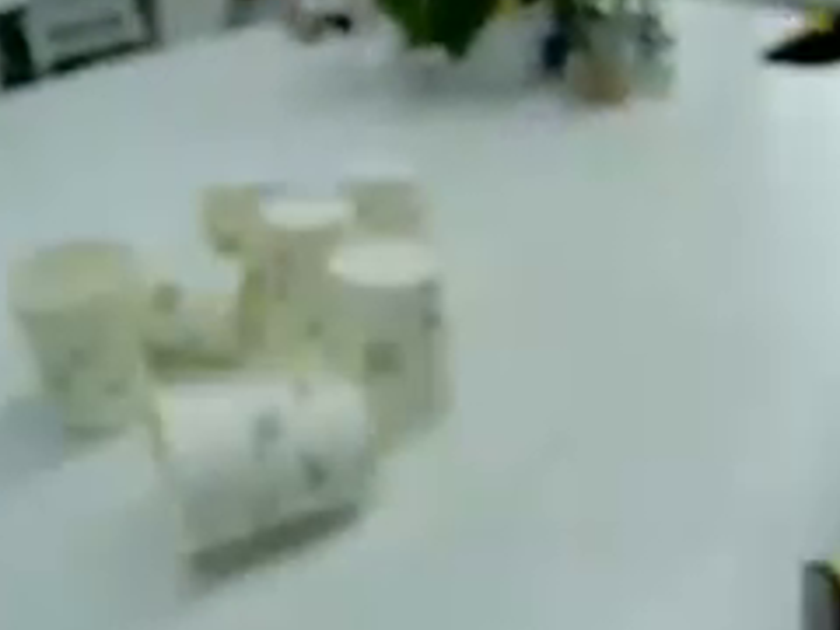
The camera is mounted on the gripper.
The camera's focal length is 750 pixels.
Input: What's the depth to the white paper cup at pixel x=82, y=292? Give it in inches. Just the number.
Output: 13.7
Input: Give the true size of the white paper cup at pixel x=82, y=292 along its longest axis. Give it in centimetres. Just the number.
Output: 9.5
